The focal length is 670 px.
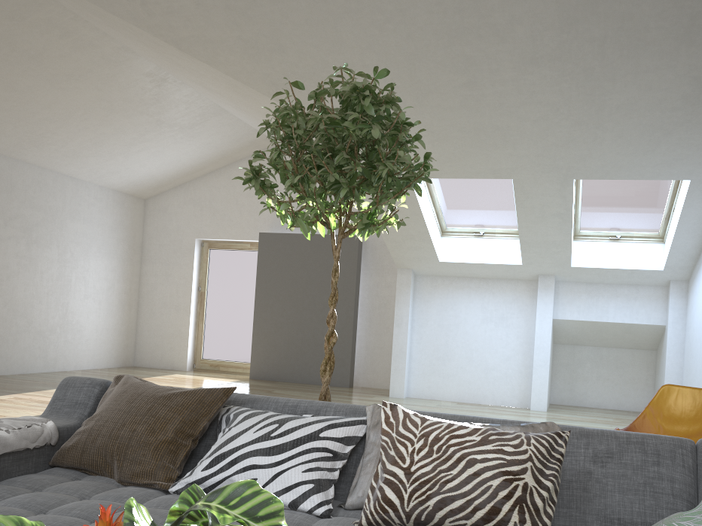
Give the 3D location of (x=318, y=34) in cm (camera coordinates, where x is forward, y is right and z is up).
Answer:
(541, -24, 178)

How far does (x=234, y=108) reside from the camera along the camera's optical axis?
861cm

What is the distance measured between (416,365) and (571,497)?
22.9ft

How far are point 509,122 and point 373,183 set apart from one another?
3.60m

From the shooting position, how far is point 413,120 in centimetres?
610

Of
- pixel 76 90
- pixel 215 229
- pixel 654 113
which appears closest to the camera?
pixel 654 113

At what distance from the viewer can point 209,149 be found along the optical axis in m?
10.3

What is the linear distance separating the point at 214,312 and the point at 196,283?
0.56m

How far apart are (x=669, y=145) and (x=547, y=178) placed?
3.83 ft

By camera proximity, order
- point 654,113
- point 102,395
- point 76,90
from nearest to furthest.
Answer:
point 102,395 < point 654,113 < point 76,90

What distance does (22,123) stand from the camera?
8.26 meters

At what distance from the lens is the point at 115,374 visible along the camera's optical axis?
9767 millimetres

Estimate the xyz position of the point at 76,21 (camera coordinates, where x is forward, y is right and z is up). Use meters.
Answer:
(6.80, -2.60, 2.28)

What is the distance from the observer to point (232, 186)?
11.0 meters

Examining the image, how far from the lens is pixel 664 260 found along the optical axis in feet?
24.8

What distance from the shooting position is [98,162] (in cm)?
974

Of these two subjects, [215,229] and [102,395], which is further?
[215,229]

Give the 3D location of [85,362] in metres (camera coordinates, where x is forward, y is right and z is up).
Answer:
(10.21, -3.94, -1.49)

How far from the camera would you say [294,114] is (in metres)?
2.68

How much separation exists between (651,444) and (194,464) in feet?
4.94

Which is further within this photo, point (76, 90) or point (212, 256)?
point (212, 256)

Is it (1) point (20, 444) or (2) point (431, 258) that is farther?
(2) point (431, 258)

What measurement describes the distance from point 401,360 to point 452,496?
7.12m
